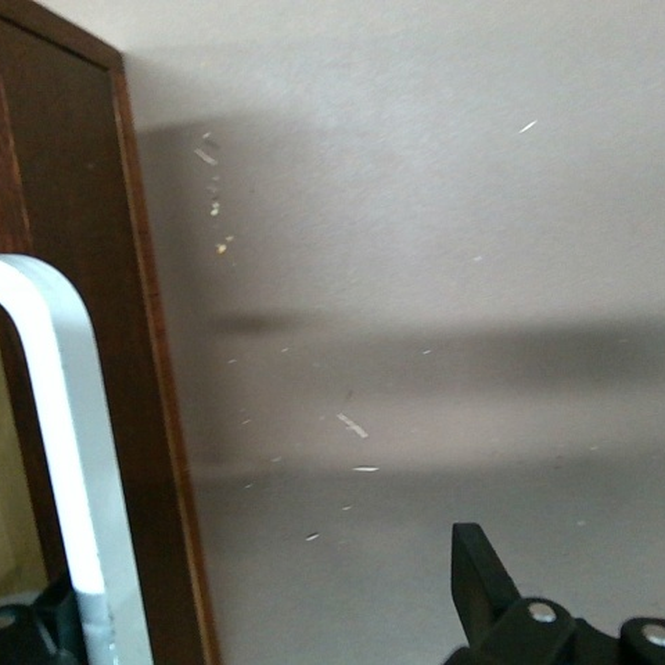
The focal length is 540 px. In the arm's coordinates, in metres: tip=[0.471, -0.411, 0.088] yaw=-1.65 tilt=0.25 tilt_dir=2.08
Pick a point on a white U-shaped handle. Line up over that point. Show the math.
White U-shaped handle: at (46, 311)
Going straight down, the gripper lands at: (348, 425)
Gap right in the image ≈ -0.039 m
Gap up in the image ≈ 0.078 m
Image right, in the arm's axes = (cos(yaw), sin(yaw)) = (cos(-1.65), sin(-1.65)) = (-0.079, -0.997)
Image up, in the arm's axes = (-sin(yaw), cos(yaw)) = (0.997, -0.079)
Move = gap right · image right + gap up · image up = -0.039 · (-0.079, -0.997) + 0.078 · (0.997, -0.079) = (0.081, 0.033) m
Target = tip + move = (0.471, -0.411) + (0.081, 0.033) = (0.552, -0.378) m
Distance to move = √(0.081² + 0.033²) = 0.087 m
Lined up already (within 0.02 m)? 0.087 ≥ 0.02, so no
